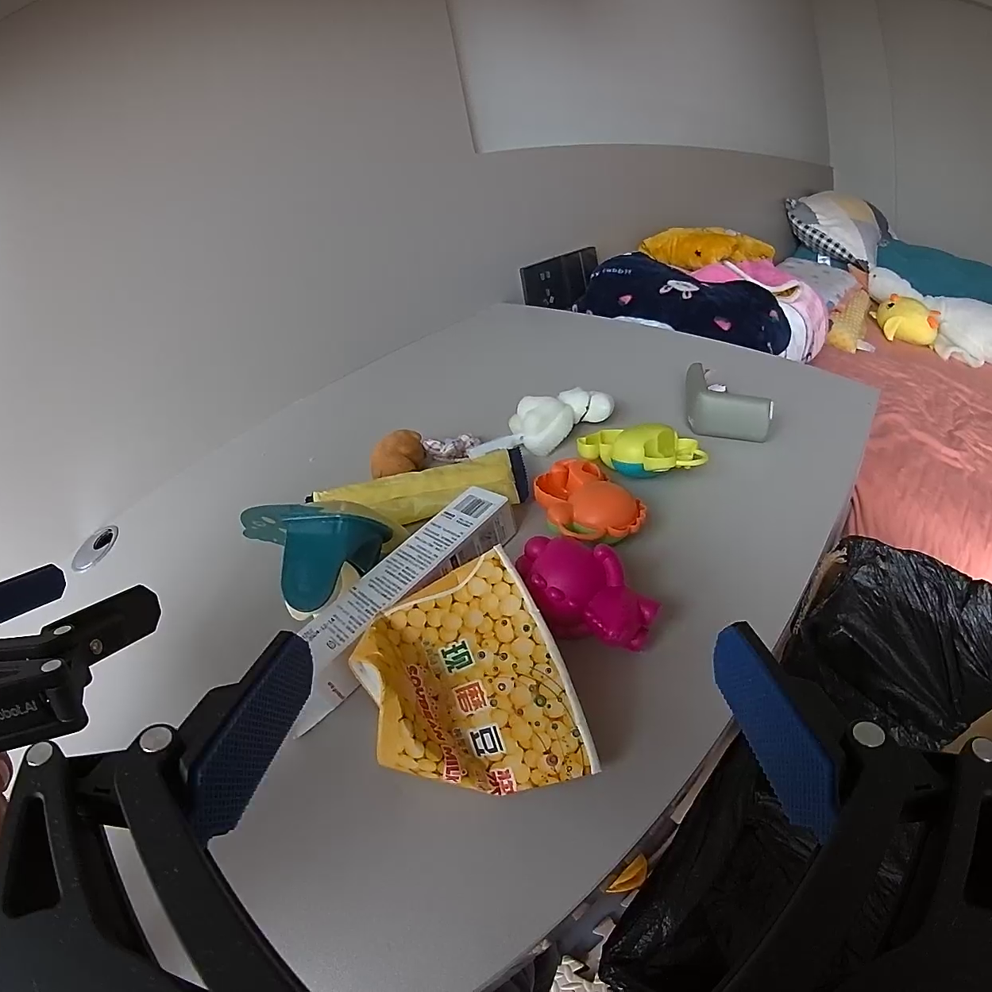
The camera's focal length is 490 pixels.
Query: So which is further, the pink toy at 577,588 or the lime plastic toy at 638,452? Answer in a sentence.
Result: It's the lime plastic toy.
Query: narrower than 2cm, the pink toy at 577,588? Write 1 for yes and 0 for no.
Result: 0
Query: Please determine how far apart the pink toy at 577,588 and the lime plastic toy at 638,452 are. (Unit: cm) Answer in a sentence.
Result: I'd say 10.4cm.
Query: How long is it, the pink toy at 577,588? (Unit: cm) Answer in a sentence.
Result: I'd say 5.7cm.
